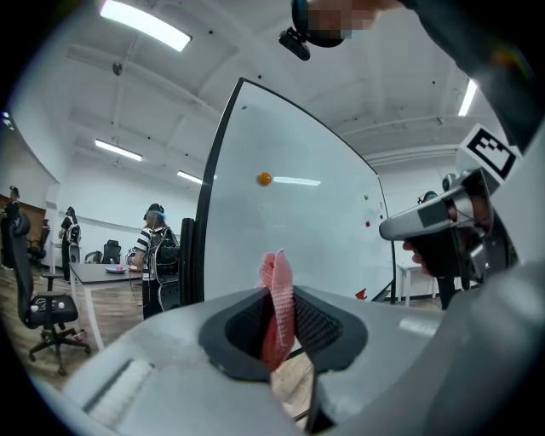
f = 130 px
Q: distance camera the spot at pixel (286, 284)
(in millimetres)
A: 100 millimetres
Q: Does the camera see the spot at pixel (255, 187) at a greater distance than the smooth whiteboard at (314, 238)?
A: No
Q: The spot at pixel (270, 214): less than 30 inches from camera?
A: Yes
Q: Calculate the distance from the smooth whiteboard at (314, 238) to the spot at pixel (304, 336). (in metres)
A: 0.301 metres
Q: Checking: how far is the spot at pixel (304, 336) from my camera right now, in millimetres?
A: 79 millimetres
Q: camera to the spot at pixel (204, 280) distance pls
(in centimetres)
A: 20.5 centimetres
